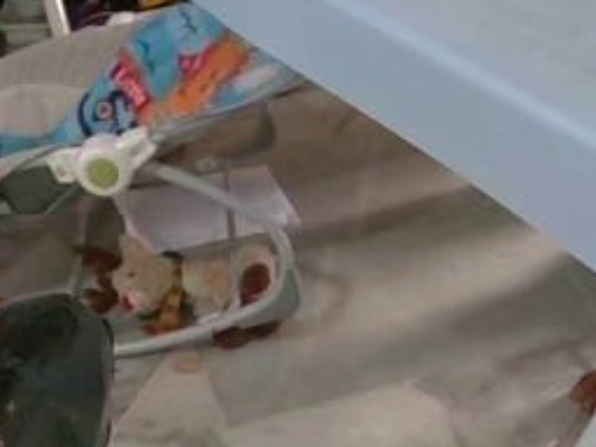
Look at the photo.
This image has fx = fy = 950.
<question>hey which is further back, the surface at column 473, row 161 or the surface at column 303, row 15</question>
<answer>surface at column 303, row 15</answer>
<question>Estimate how far from the lens the surface at column 492, row 422 is. Report lengths in mm. A rough figure will do. Leave out the unit.</question>
<answer>1161</answer>
<question>Can you tell if the surface at column 22, row 182 is more than 800 mm away from the camera?</question>
<answer>Yes.</answer>
<question>quick q: the surface at column 136, row 443 under 2000 mm from the cam?</question>
<answer>Yes.</answer>
<question>please estimate depth for the surface at column 499, row 429
Report lengths in mm. A rough figure will do. Leave out the unit.</question>
<answer>1153</answer>
